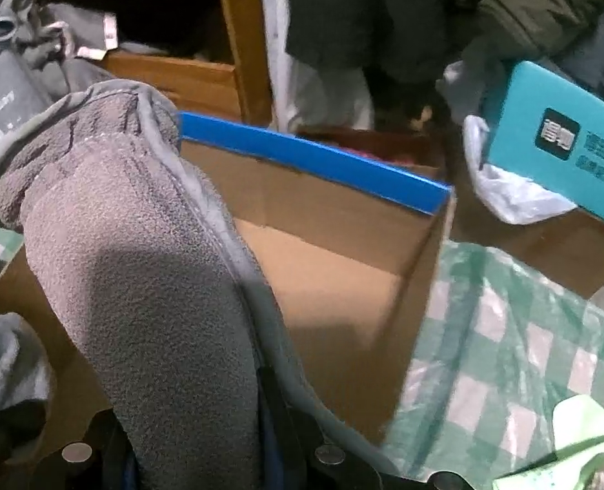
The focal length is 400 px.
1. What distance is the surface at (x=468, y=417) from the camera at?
Estimated at 242 millimeters.
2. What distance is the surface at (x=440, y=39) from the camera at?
Estimated at 438 millimeters.
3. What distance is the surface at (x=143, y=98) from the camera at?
Estimated at 135 millimeters.
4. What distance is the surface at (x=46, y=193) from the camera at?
Estimated at 102 millimeters.
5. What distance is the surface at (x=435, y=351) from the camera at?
Estimated at 269 millimeters.
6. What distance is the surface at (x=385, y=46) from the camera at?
Estimated at 471 millimeters.
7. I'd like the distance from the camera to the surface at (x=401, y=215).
Somewhere near 245 millimeters.
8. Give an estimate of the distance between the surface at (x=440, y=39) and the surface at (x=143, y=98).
About 439 millimeters, straight-line.
